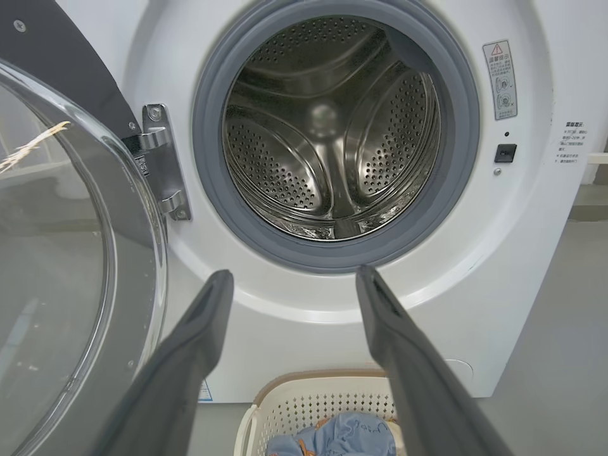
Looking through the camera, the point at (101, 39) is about 29 cm away.
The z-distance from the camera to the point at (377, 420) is 47 cm.
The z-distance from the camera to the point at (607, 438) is 49 cm.
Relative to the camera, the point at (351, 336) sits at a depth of 47 cm.
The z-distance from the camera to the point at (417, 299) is 44 cm.
